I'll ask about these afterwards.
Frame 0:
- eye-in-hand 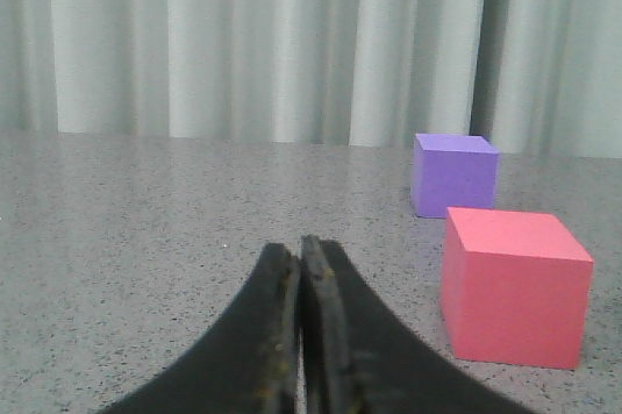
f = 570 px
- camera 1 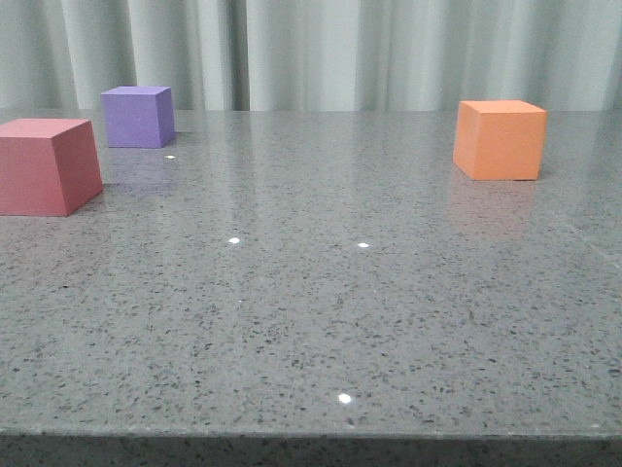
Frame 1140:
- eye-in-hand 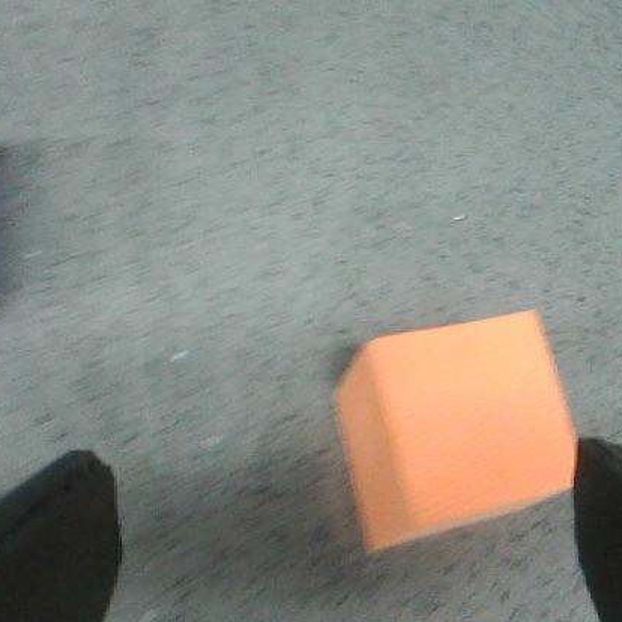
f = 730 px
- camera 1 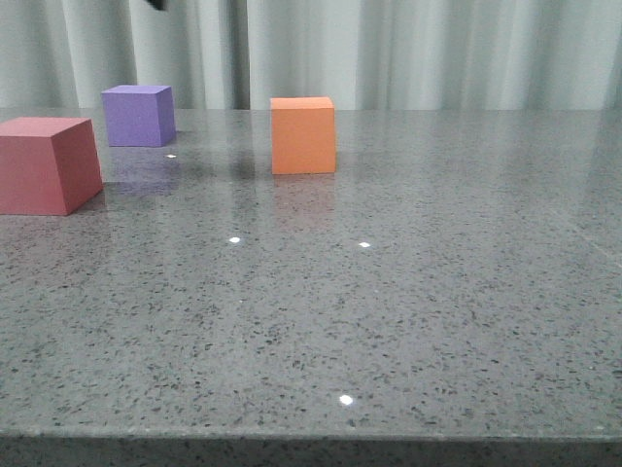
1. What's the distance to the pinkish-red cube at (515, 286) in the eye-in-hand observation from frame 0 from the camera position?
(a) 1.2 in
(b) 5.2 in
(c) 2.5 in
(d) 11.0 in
(d) 11.0 in
